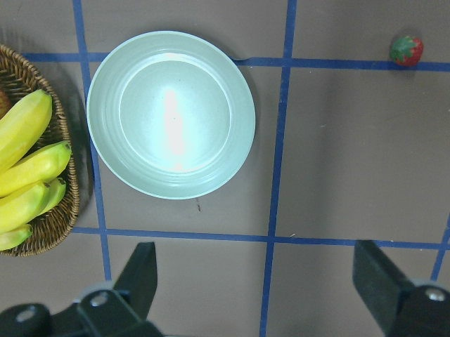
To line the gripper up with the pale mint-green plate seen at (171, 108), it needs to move 9 cm left.
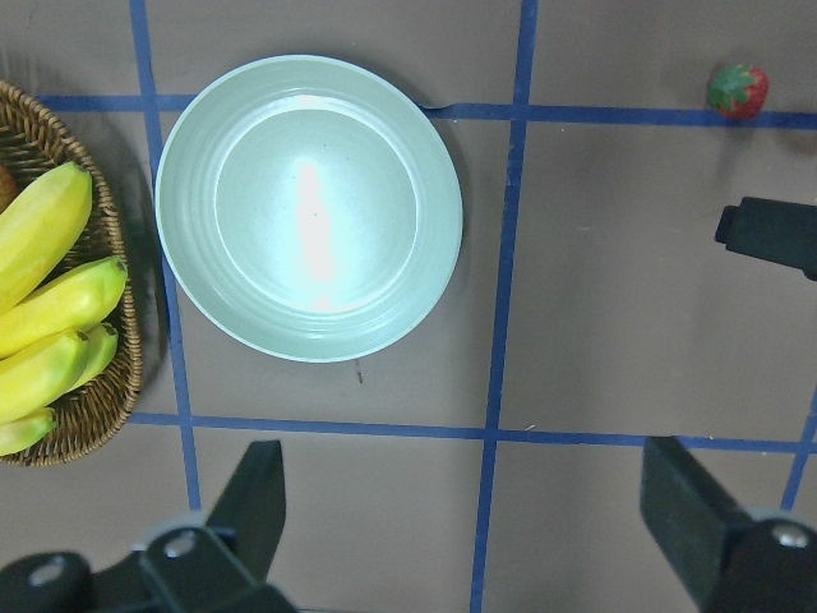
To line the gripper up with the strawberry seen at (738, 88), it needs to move 17 cm right.
